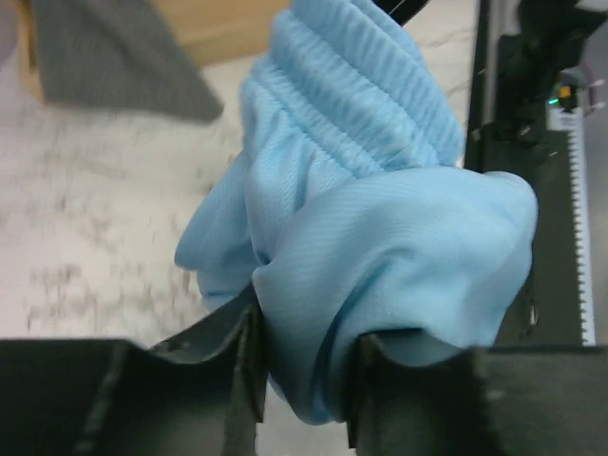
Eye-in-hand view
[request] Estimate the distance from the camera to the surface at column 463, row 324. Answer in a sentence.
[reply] The surface at column 463, row 324 sits about 0.108 m away.
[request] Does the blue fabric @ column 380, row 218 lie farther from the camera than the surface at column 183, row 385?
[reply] yes
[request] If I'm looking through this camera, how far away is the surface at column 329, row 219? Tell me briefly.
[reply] Depth: 0.109 m.
